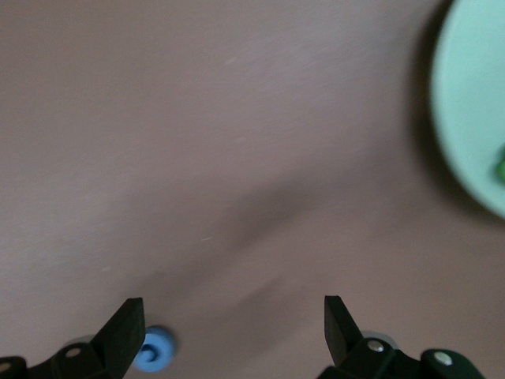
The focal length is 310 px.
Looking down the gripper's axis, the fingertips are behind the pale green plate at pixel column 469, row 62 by 5.5 centimeters.
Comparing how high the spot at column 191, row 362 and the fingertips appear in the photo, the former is lower.
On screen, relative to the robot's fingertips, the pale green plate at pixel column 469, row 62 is higher.
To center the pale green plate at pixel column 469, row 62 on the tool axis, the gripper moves 15.6 centimeters to the right and 14.0 centimeters up.
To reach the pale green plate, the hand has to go right.
